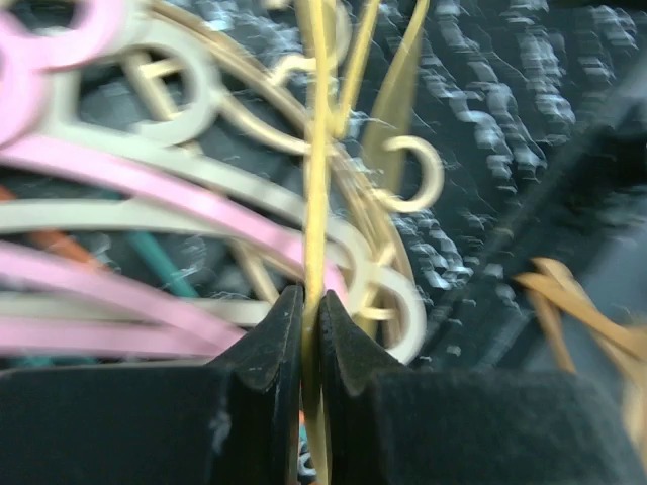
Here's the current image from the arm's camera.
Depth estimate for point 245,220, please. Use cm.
25.5 centimetres

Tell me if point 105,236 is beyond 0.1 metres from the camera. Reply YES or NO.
YES

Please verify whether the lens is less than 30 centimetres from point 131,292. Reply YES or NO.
YES

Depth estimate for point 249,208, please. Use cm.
27.9 centimetres

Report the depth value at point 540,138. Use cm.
44.2 centimetres

